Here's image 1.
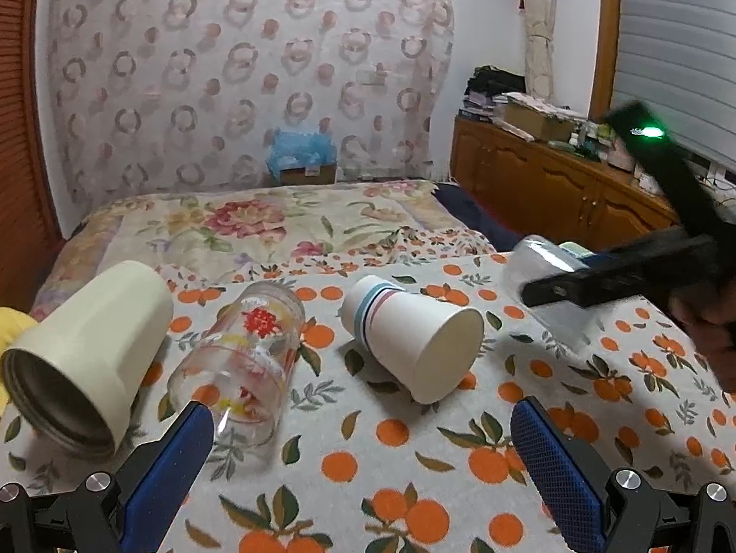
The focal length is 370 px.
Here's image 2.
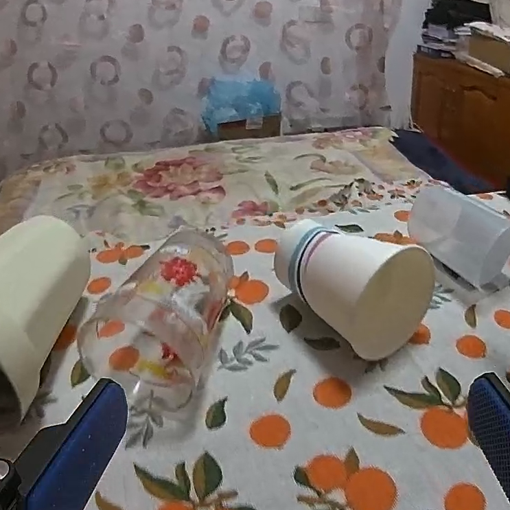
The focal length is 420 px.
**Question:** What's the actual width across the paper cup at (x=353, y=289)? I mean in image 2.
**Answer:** approx. 2.2 in

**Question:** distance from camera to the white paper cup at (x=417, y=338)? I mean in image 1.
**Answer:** approx. 8.4 in

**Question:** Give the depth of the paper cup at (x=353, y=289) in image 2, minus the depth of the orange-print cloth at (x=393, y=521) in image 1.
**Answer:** 1.7 in

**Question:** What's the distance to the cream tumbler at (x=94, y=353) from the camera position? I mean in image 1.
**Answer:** approx. 6.4 in

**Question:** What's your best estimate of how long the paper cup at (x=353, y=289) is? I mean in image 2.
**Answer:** approx. 3.9 in

